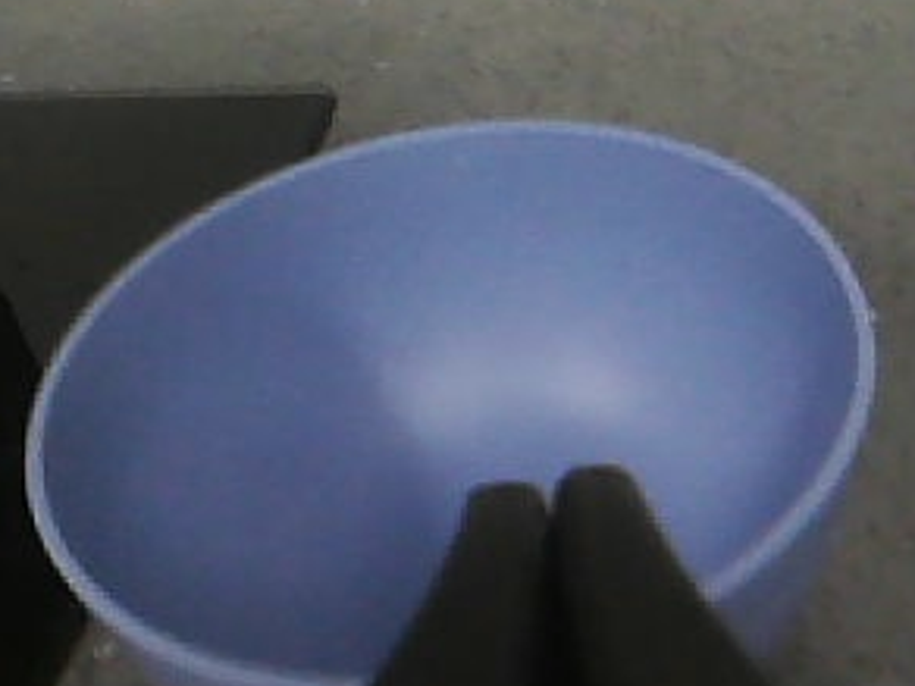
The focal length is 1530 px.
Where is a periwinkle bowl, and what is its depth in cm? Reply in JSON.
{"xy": [455, 399], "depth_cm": 34.5}
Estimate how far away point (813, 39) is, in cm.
48.3
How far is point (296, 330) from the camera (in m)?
0.33
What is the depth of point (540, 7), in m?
0.52
